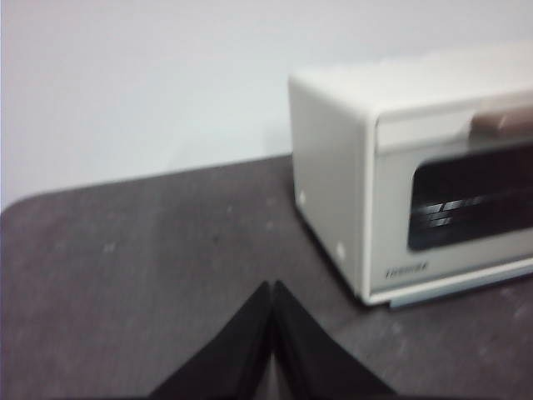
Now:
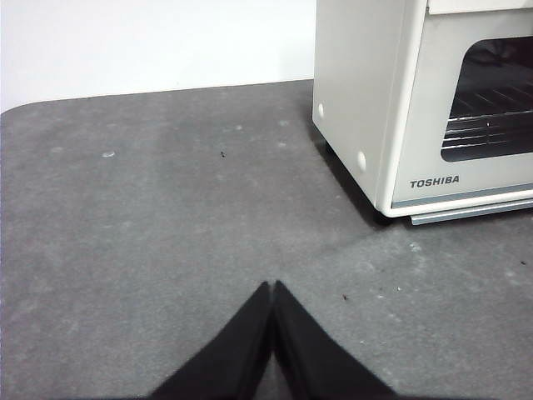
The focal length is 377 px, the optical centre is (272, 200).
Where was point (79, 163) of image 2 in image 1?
[82, 258]
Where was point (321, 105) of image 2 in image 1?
[302, 193]
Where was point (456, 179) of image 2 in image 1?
[425, 266]
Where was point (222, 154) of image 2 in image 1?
[216, 239]
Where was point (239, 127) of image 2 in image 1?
[230, 209]
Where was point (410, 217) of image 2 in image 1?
[388, 301]
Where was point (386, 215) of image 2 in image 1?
[366, 303]
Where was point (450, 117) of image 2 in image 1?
[411, 216]
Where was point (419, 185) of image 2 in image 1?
[392, 274]
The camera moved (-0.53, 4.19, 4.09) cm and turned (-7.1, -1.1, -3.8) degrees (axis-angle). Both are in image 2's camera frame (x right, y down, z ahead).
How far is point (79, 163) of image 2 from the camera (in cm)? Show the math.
Match in image 1: (82, 258)
Lens distortion: small
Without the rotation = (82, 258) rotated by (7.1, 1.1, 3.8) degrees = (91, 198)
Shift in y = 198 - 163 = 35 px
Pixels from centre = 198 - 200 = -2 px
Depth = (focal length * move down - pixels from centre * move ahead) / shift = (377 * 4.19 - (-2) * 4.09) / 35 = (1579.63 - (-8.18)) / 35 = 1587.81 / 35 = 45.4 cm
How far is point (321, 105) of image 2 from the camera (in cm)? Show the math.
Match in image 1: (302, 193)
Lens distortion: small
Without the rotation = (302, 193) rotated by (7.1, 1.1, 3.8) degrees = (312, 148)
Shift in y = 148 - 105 = 43 px
Pixels from centre = 148 - 200 = -52 px
Depth = (focal length * move down - pixels from centre * move ahead) / shift = (377 * 4.19 - (-52) * 4.09) / 43 = (1579.63 - (-212.68)) / 43 = 1792.31 / 43 = 41.7 cm
